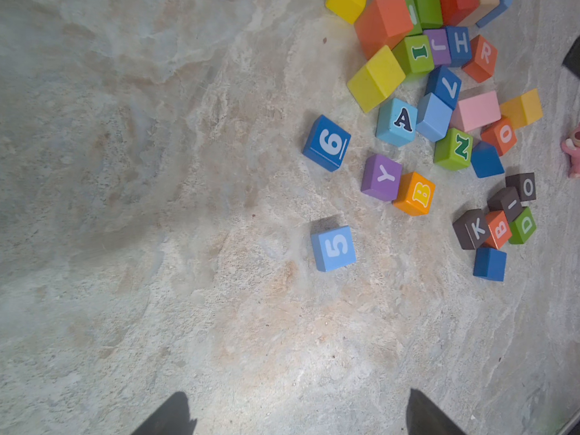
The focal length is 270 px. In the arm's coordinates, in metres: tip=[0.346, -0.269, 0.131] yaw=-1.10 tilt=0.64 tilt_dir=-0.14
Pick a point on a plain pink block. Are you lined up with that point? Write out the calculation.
Plain pink block: pixel (478, 112)
Where the gripper would land if it went straight down: (238, 323)
Error right in the picture ≈ 0.236 m
Error up in the picture ≈ 0.184 m
Picture right, in the arm's axes = (cos(yaw), sin(yaw)) = (cos(-1.10), sin(-1.10)) = (0.454, -0.891)
Picture up, in the arm's axes = (-sin(yaw), cos(yaw)) = (0.891, 0.454)
Move = error right × picture right + error up × picture up = 0.236 × (0.454, -0.891) + 0.184 × (0.891, 0.454) = (0.271, -0.127) m
New position = tip + move = (0.346, -0.269) + (0.271, -0.127) = (0.617, -0.396) m
Length of the move = √(0.271² + (-0.127)²) = 0.299 m
Lined up (within 0.02 m)? 0.299 ≥ 0.02, so no
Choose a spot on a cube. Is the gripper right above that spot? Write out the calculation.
Cube: pixel (326, 146)
Where the gripper would land if it went straight down: (238, 323)
Error right in the picture ≈ 0.064 m
Error up in the picture ≈ 0.127 m
Picture right, in the arm's axes = (cos(yaw), sin(yaw)) = (cos(-1.10), sin(-1.10)) = (0.454, -0.891)
Picture up, in the arm's axes = (-sin(yaw), cos(yaw)) = (0.891, 0.454)
Move = error right × picture right + error up × picture up = 0.064 × (0.454, -0.891) + 0.127 × (0.891, 0.454) = (0.142, 0.001) m
New position = tip + move = (0.346, -0.269) + (0.142, 0.001) = (0.488, -0.268) m
Length of the move = √(0.142² + 0.001²) = 0.142 m
Lined up (within 0.02 m)? 0.142 ≥ 0.02, so no
